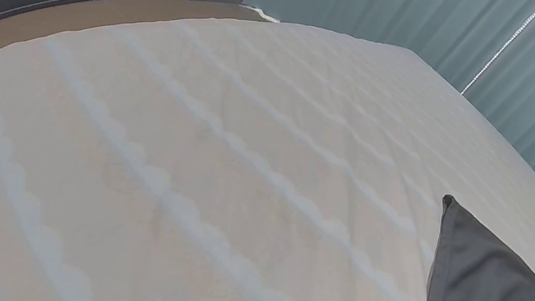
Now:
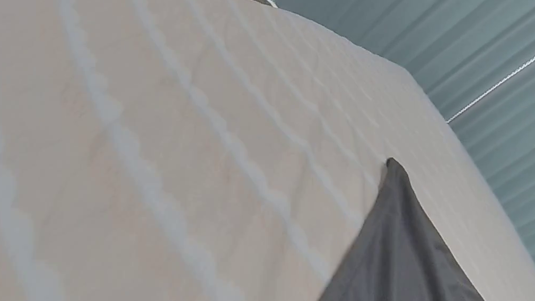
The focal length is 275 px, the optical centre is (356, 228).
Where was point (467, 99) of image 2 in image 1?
[479, 65]
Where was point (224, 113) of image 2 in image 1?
[263, 152]
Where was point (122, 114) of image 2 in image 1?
[168, 182]
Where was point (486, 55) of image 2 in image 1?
[488, 18]
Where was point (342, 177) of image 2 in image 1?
[385, 187]
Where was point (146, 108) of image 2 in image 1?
[190, 170]
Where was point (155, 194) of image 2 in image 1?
[226, 256]
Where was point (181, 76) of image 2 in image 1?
[211, 125]
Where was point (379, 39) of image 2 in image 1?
[376, 23]
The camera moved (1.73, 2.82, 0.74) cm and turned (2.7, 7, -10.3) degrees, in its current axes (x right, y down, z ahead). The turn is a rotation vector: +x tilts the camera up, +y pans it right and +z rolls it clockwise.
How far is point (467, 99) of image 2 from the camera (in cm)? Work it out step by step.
Same point in image 1: (479, 65)
Lens distortion: too large to triangulate
Estimated depth ~ 142.4 cm
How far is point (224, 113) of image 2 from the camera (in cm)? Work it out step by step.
Same point in image 1: (263, 152)
Lens distortion: too large to triangulate
Estimated depth ~ 21.1 cm
